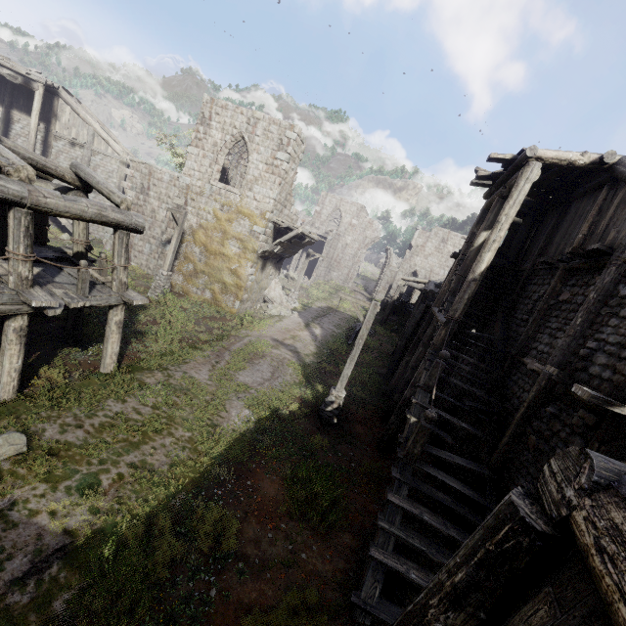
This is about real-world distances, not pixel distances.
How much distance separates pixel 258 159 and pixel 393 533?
710 inches

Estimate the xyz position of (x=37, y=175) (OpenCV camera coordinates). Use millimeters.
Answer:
(-9244, -4614, 10508)

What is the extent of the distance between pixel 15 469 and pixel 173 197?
54.9 ft

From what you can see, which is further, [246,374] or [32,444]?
[246,374]

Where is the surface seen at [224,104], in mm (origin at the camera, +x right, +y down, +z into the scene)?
(-5024, -11853, 17766)

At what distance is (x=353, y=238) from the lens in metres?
40.8

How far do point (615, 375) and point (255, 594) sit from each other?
24.1ft

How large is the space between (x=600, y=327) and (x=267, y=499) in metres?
8.17

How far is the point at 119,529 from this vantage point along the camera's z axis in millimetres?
5477

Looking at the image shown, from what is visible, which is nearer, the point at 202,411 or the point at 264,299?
the point at 202,411

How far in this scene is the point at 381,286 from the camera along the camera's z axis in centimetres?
4062

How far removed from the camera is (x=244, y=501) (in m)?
7.22

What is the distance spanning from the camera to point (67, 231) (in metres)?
25.0

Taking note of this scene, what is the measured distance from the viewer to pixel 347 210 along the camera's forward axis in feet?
133

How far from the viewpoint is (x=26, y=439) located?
6.43 m

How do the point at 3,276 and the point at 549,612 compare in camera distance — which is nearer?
the point at 549,612

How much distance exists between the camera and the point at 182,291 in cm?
1969

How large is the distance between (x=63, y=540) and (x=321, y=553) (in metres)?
4.74

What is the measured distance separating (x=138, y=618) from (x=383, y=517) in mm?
4603

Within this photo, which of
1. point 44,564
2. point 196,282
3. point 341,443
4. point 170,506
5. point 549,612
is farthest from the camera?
point 196,282

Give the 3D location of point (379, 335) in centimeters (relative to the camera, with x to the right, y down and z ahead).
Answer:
(556, 185, 2636)

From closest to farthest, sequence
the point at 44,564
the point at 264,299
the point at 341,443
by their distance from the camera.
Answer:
the point at 44,564 → the point at 341,443 → the point at 264,299

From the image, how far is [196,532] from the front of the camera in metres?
6.08
